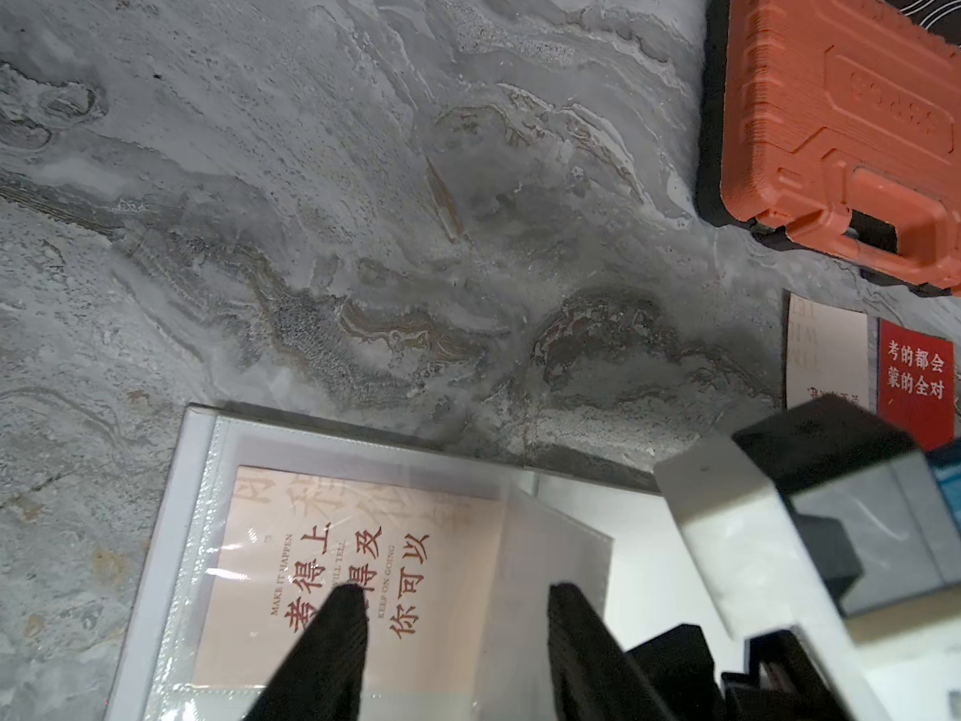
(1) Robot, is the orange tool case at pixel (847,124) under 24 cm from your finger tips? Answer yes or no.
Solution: no
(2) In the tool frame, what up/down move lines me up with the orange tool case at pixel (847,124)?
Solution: 6.7 cm up
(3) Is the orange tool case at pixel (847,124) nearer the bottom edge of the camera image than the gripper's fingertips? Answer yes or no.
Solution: no
